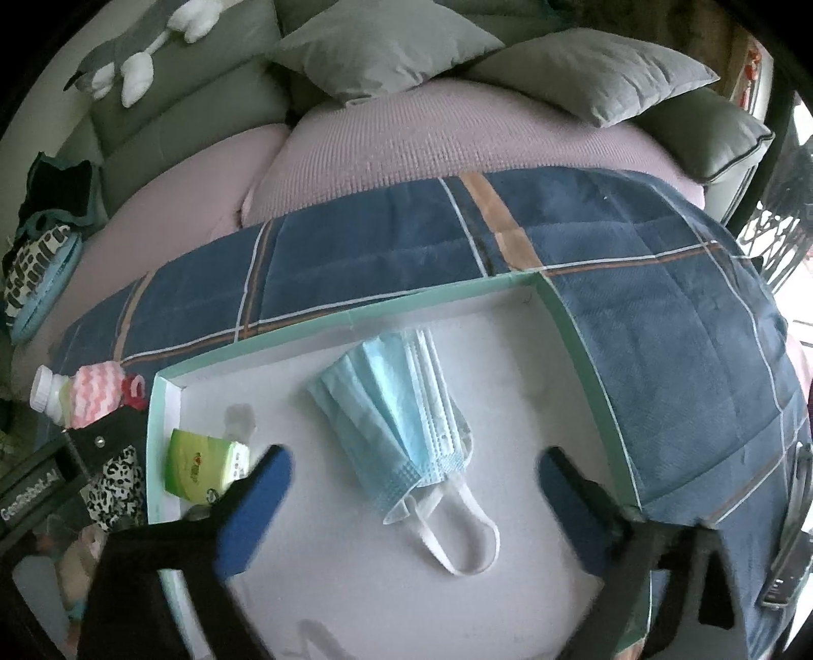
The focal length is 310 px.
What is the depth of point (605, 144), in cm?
30.8
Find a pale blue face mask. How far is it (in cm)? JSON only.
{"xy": [405, 436], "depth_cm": 14.3}
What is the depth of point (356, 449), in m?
0.149
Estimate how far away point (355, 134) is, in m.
0.367
